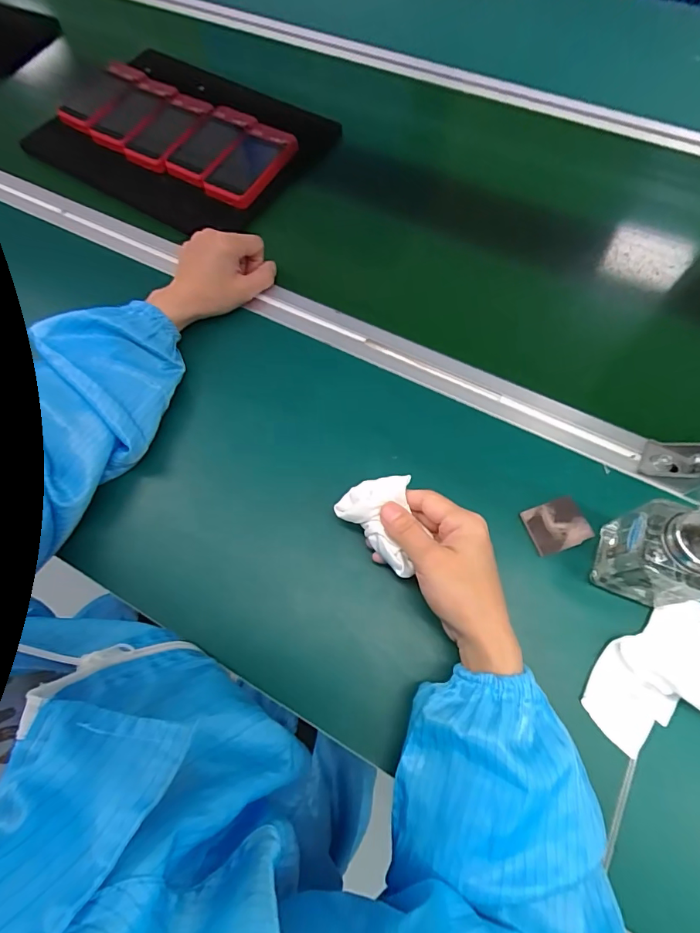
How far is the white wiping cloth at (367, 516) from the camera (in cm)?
33.1
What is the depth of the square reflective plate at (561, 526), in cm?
36.1
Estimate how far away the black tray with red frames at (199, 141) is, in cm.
56.4
